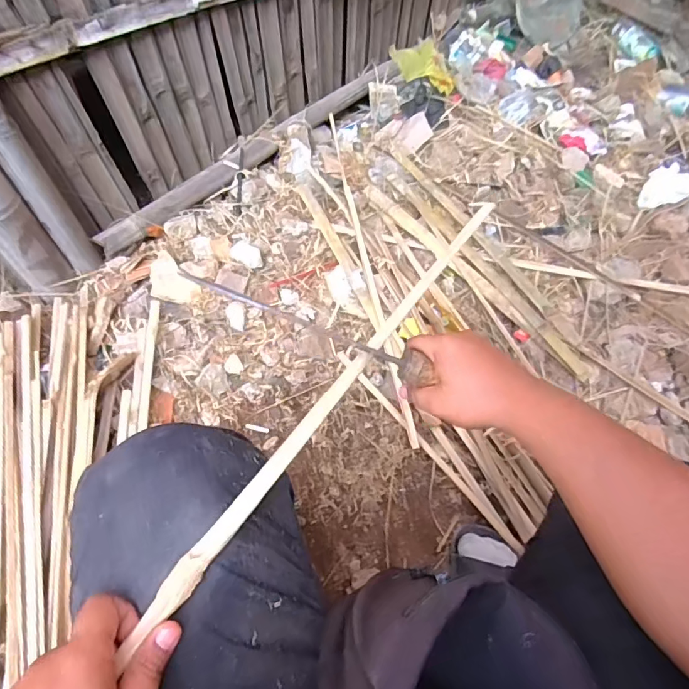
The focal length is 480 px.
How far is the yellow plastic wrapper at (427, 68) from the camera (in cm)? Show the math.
Edges: (391, 47), (454, 90)
True size ≈ 19.6 cm
Size in pixels = √((454 − 391)² + (90 − 47)²) = 76 px
Depth = focal length × true size ÷ size in pixels = 480 × 19.6 ÷ 76 = 123.8 cm
